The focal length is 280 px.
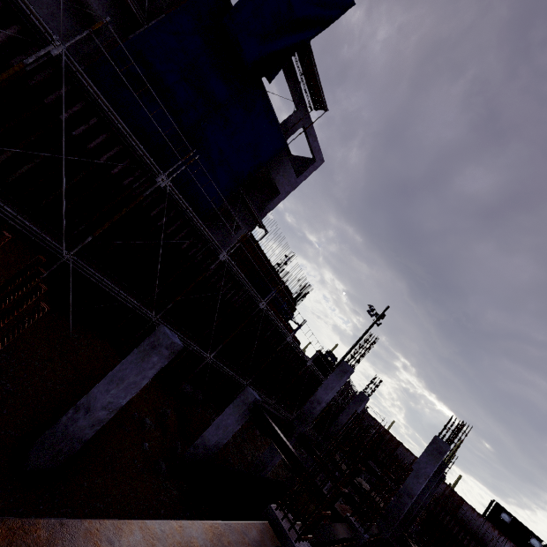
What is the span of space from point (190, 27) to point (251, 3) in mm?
3239

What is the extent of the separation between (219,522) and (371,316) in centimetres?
3118

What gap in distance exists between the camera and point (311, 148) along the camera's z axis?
2122 cm

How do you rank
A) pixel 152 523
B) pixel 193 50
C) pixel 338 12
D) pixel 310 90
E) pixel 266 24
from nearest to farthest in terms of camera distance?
1. pixel 152 523
2. pixel 193 50
3. pixel 266 24
4. pixel 338 12
5. pixel 310 90

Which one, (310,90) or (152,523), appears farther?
(310,90)

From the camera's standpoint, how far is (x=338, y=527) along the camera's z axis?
6.59 m

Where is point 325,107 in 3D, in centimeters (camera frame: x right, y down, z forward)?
(343, -1087, 1840)

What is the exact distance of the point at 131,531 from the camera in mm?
2159

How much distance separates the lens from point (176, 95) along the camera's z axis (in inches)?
514

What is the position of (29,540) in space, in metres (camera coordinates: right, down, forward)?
(-1.38, 1.51, 1.60)

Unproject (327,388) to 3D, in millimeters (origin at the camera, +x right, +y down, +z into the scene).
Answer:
(2821, 5985, 14727)

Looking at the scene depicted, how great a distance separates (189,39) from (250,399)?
15538 mm

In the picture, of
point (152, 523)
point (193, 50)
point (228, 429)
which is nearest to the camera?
point (152, 523)

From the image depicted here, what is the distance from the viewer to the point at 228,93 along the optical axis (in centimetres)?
1436

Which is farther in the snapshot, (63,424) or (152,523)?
(63,424)

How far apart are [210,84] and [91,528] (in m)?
16.2

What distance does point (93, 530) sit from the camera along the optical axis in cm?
194

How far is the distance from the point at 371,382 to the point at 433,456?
770 centimetres

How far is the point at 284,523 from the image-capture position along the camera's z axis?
4039 millimetres

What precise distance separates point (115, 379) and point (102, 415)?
911mm

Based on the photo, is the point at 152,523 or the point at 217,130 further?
the point at 217,130

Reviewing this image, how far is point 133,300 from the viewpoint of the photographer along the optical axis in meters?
10.7

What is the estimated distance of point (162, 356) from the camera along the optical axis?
24.1 ft
